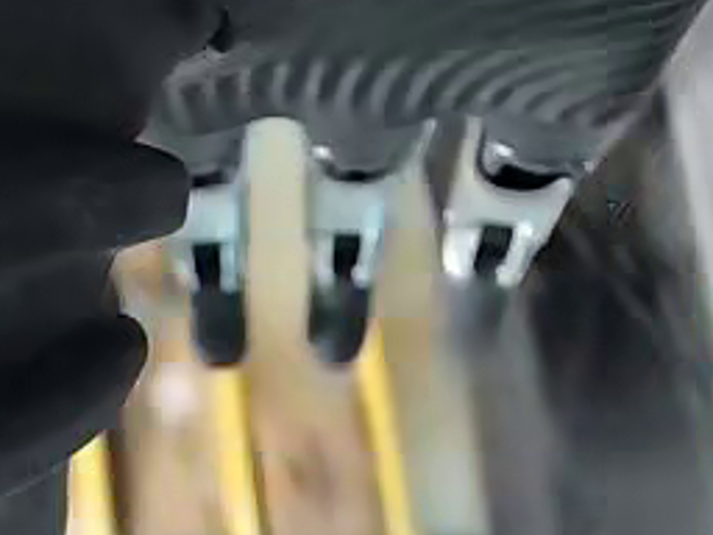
quick check: the spot at pixel (541, 163) or the spot at pixel (168, 37) closer to cam?
The spot at pixel (168, 37).
i need the depth for the spot at pixel (408, 93)
About 10.2 centimeters.
How far apart, point to point, are the spot at pixel (68, 452) and the spot at pixel (168, 37)?
About 3.5 centimeters.
